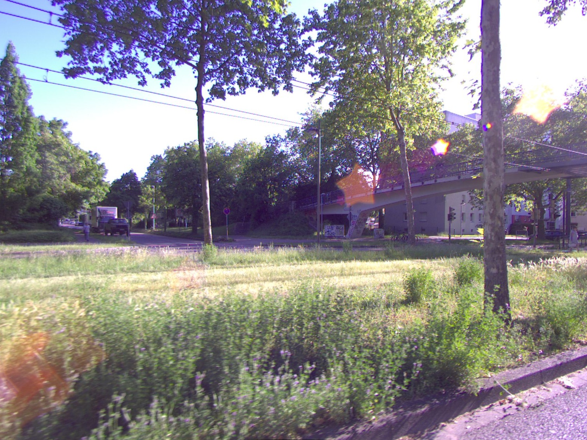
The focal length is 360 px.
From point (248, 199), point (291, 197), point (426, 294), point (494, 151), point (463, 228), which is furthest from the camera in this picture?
point (463, 228)

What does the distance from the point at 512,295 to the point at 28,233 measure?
2957cm

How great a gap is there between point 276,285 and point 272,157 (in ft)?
127

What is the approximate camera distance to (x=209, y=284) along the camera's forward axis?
25.7 ft

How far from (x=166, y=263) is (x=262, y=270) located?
3.45 m

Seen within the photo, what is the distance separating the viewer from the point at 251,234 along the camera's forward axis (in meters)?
40.2

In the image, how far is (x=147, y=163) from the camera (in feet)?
252

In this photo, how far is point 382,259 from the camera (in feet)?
45.6

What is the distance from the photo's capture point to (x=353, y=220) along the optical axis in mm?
40096

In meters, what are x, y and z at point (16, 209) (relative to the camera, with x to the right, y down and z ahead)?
(-21.40, -0.82, 27.77)

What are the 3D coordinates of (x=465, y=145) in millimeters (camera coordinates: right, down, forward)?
(22080, -9240, 46602)

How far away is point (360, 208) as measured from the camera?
130 ft

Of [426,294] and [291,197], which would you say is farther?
[291,197]

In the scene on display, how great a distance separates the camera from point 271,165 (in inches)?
1853

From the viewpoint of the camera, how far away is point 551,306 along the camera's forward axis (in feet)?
15.1

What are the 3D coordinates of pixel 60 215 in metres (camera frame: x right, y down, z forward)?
(-21.52, -0.43, 33.22)

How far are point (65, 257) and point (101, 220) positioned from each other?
4245cm

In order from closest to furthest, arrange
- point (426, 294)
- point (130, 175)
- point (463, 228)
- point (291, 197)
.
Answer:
point (426, 294) < point (291, 197) < point (463, 228) < point (130, 175)

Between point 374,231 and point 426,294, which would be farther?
point 374,231

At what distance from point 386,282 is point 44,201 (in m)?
33.3

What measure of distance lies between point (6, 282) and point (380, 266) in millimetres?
9324

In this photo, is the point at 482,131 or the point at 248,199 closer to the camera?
the point at 482,131

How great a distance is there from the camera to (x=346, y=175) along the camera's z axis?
52240 mm
